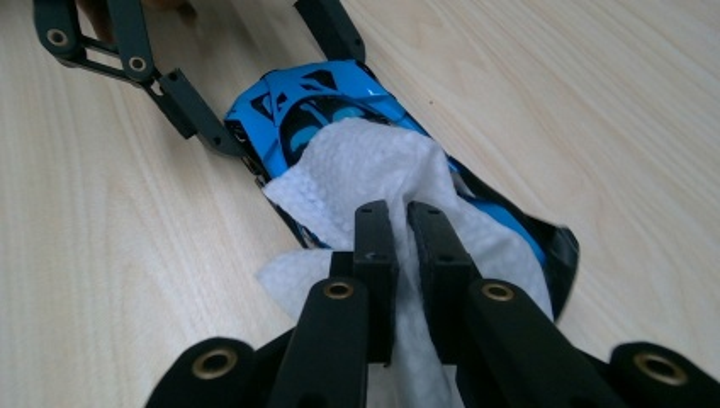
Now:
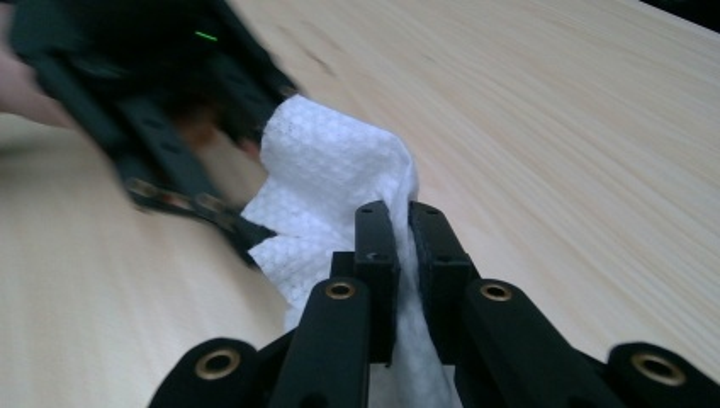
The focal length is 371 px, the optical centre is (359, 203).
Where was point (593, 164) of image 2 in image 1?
[615, 21]
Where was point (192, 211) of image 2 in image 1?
moved
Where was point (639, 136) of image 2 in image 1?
out of view
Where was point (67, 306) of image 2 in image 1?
[55, 98]
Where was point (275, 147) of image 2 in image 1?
moved
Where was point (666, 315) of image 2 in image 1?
[661, 157]
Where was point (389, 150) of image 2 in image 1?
moved
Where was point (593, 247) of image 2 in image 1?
[597, 94]
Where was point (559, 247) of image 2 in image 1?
[560, 91]
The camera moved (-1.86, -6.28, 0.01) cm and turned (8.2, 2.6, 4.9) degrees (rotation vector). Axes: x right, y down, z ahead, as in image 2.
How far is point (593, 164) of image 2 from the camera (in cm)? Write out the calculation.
Match in image 1: (615, 21)
Lens distortion: small
Corrected for the turn = (615, 21) rotated by (-8.2, -2.6, -4.9) degrees = (564, 69)
Parallax in y = 69 - 164 = -95 px
Pixels from centre = 69 - 203 = -134 px
Depth = (focal length × move down - pixels from centre × move ahead) / parallax = (371 × (-6.28) - (-134) × 0.01) / (-95) = (-2329.88 - (-1.34)) / (-95) = -2328.54 / (-95) = 24.5 cm
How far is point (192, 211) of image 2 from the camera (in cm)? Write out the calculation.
Match in image 1: it moved, so can't triangulate
Depth ≈ 13.4 cm
